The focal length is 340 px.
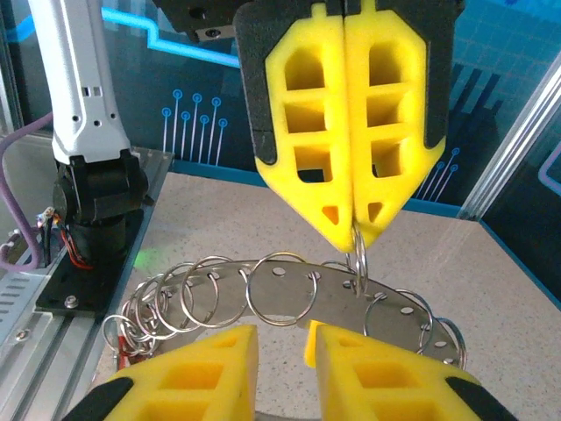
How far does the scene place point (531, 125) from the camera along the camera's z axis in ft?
2.385

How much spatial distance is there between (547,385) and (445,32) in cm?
55.0

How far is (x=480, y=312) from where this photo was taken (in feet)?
1.761

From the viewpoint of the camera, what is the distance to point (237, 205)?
61.8 centimetres

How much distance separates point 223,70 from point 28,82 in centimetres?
35.5

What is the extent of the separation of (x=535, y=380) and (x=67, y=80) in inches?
25.40

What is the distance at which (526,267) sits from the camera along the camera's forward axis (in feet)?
2.334

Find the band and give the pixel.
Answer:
(289, 299)

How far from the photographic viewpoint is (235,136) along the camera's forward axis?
0.707 m

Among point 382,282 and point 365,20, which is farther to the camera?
point 382,282

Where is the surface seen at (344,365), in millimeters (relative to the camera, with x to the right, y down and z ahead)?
(12, 30, 68)

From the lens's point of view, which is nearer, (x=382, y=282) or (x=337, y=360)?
(x=337, y=360)

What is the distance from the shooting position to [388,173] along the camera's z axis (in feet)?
0.335

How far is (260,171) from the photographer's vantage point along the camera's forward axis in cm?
9.0

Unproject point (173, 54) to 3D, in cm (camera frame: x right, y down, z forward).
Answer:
(-19.4, -28.4, 60.8)

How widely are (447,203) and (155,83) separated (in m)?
0.725

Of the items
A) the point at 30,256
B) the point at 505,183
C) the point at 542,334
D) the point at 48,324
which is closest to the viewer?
the point at 48,324

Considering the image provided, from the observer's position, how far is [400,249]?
2.063 ft
